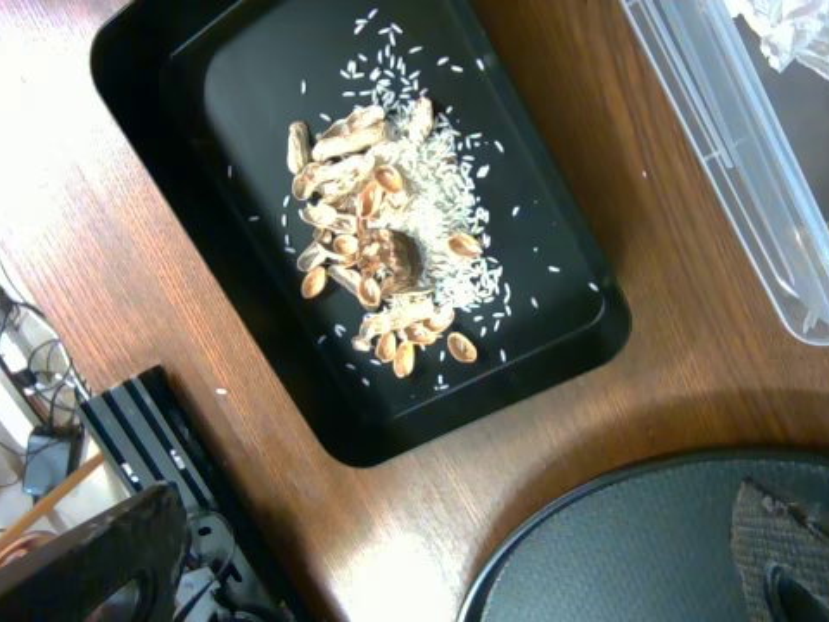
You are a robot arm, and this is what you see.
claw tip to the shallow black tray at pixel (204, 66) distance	31.3 cm
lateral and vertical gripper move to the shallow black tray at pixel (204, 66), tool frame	left 14.6 cm, then up 5.8 cm
